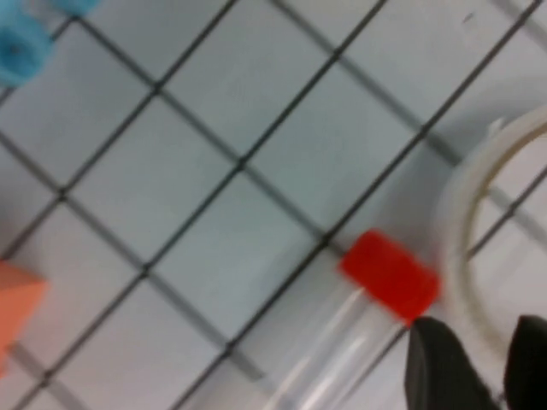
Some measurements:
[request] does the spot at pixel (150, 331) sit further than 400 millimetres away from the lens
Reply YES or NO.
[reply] NO
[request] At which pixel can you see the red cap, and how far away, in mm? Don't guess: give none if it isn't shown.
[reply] (390, 274), 148 millimetres
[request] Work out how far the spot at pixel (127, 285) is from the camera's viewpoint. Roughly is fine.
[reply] Around 175 millimetres
